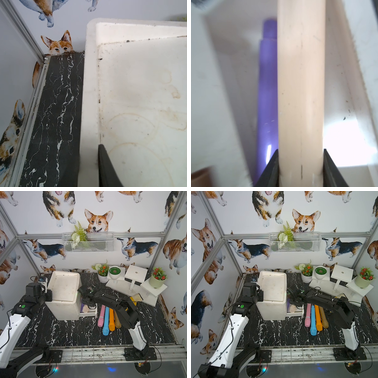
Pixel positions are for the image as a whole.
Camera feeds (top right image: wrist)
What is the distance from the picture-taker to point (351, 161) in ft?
0.431

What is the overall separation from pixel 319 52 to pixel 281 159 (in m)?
0.070

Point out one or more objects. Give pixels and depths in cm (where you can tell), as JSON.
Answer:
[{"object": "drawer wall", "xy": [367, 80]}, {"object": "beige microphone", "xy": [300, 80], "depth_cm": 6.5}, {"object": "purple microphone", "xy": [267, 97]}]

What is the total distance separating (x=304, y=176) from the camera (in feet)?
0.214

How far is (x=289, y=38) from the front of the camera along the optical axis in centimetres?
6.6

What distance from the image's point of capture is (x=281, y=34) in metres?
0.070

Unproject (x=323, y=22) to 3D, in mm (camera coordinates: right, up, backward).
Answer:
(27, 45, -67)

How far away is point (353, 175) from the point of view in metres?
0.132

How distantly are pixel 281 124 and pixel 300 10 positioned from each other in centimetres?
6.8

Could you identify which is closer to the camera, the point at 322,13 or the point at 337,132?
the point at 322,13

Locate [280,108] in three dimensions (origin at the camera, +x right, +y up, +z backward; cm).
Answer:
(-0.2, -1.0, -7.1)

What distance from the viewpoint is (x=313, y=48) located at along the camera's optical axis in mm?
64

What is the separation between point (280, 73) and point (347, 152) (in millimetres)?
142

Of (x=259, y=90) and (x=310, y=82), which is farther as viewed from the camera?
(x=259, y=90)

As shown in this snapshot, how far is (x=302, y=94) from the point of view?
0.212 feet

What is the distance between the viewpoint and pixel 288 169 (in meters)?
0.068

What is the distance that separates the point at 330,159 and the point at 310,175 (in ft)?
0.063
